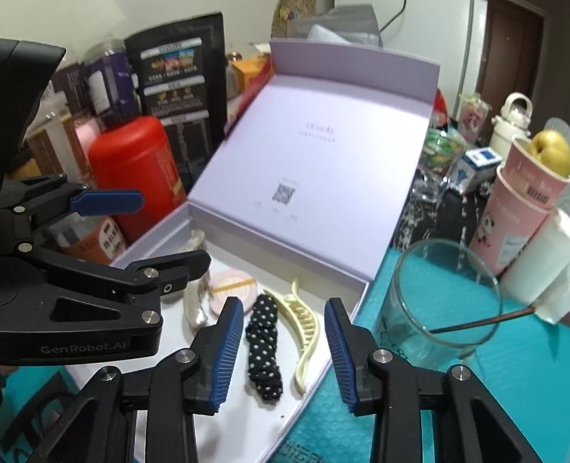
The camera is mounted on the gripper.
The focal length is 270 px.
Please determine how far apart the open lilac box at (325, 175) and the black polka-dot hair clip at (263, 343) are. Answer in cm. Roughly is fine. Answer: approx 17 cm
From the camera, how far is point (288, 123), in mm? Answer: Its depth is about 297 mm.
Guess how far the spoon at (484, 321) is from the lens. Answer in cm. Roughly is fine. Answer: That's 13 cm.
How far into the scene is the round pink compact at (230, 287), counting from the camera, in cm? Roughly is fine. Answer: I'd estimate 26 cm.
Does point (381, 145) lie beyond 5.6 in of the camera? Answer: Yes
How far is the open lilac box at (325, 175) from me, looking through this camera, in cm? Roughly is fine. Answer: It's roughly 26 cm from the lens.
